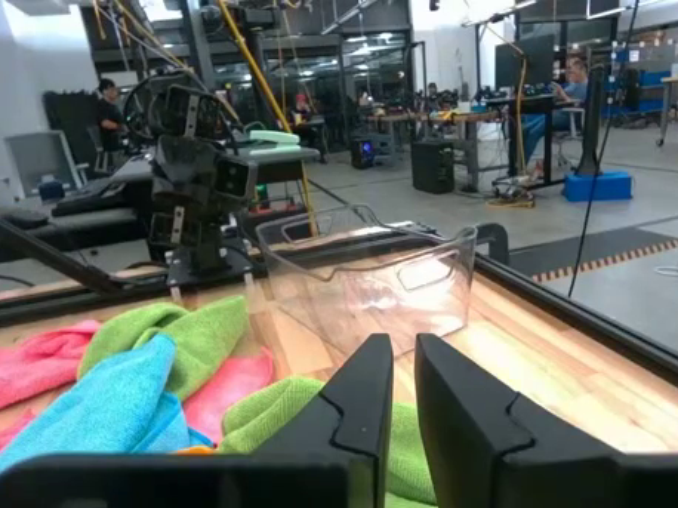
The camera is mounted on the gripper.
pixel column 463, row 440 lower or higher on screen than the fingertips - lower
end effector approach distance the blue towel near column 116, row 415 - 18.7 centimetres
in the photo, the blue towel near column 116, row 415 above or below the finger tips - below
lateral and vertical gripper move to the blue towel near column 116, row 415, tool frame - left by 18.8 centimetres / down by 16.1 centimetres
